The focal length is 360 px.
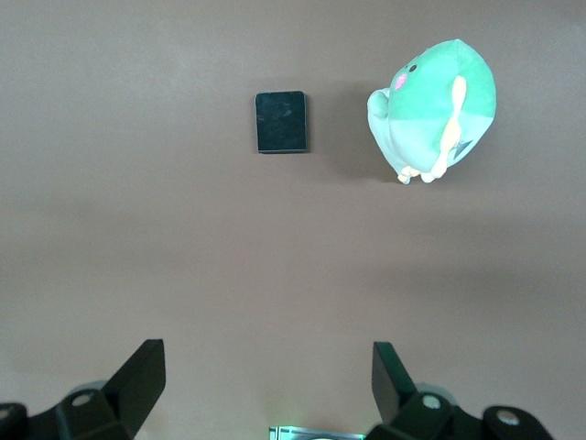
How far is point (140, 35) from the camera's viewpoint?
0.506 meters

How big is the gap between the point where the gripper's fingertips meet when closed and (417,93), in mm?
285

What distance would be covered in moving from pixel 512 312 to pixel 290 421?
16.77 inches

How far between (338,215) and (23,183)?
0.517m

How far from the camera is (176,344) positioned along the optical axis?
24.58 inches

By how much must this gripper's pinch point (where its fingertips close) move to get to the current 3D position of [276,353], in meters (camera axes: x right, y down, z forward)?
(-0.023, 0.168, 0.448)

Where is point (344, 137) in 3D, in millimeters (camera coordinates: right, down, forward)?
(72, -122, 518)

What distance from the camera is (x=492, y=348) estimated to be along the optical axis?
57.2 cm

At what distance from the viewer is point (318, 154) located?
0.527m

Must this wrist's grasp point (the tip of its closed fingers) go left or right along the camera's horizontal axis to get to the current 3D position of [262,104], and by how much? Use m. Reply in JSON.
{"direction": "left", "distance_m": 0.037}

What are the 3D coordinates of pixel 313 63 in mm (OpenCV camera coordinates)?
(26, -222, 497)

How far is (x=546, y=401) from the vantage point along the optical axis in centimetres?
58.2

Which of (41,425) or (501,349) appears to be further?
(501,349)

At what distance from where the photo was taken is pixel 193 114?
0.527 metres

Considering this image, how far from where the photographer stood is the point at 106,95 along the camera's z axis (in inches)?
20.91

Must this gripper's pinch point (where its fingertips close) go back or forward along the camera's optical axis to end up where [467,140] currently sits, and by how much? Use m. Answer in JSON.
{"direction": "forward", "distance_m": 0.177}

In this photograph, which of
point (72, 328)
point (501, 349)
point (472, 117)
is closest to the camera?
point (472, 117)

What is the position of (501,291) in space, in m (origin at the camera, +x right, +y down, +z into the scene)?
(0.322, 0.109, 0.549)

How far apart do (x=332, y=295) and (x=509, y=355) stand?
0.303m

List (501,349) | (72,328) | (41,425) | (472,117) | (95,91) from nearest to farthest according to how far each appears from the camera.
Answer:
1. (41,425)
2. (472,117)
3. (95,91)
4. (501,349)
5. (72,328)

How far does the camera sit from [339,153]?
0.524 m

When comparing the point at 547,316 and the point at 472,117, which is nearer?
the point at 472,117

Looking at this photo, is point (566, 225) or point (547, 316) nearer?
point (566, 225)

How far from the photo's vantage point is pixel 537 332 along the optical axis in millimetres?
559

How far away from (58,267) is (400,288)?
1.908 ft

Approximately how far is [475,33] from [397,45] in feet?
0.335

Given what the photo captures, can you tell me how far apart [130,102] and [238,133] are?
6.73 inches
